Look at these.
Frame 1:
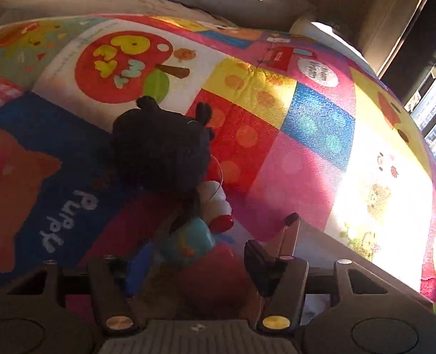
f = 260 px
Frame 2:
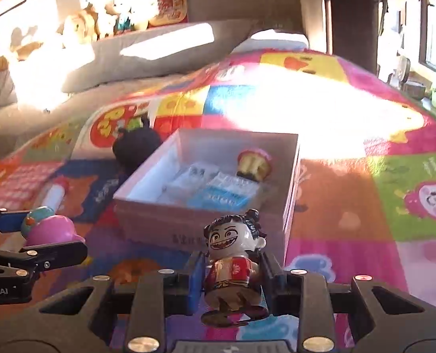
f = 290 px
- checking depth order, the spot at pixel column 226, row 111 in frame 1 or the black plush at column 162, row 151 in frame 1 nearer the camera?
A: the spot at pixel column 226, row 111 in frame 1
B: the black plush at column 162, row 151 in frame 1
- B
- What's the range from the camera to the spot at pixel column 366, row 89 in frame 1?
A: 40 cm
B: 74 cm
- A
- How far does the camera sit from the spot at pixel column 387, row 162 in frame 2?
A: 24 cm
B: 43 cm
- B
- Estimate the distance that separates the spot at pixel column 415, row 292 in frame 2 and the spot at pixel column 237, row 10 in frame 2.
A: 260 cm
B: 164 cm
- B
